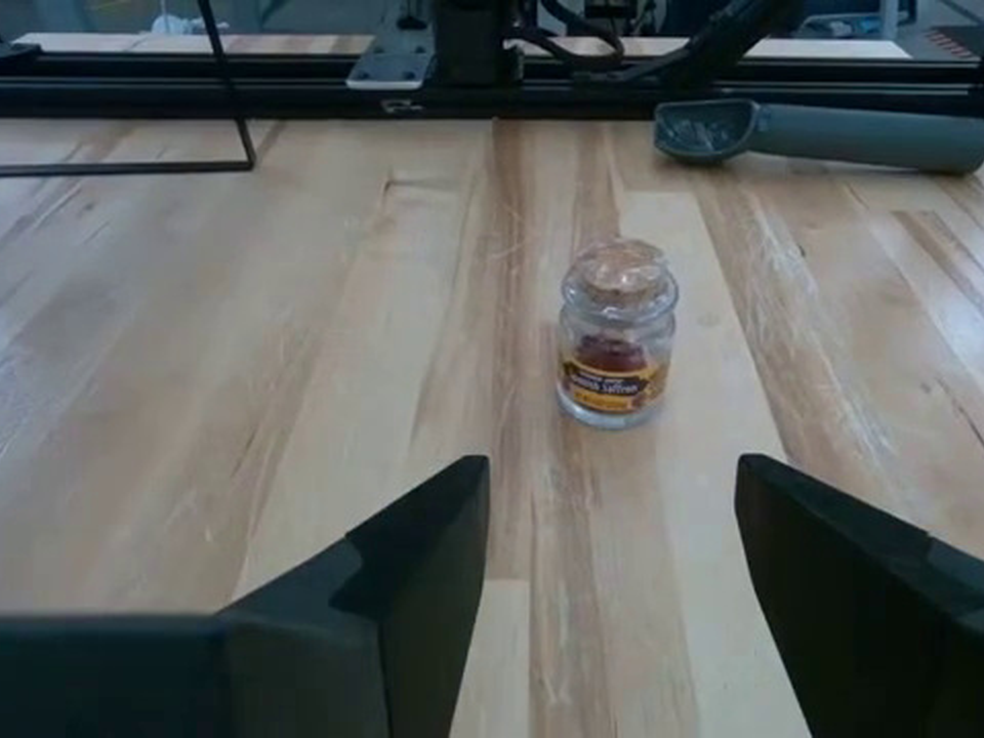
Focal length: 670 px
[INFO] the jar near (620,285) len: 2.7 inches.
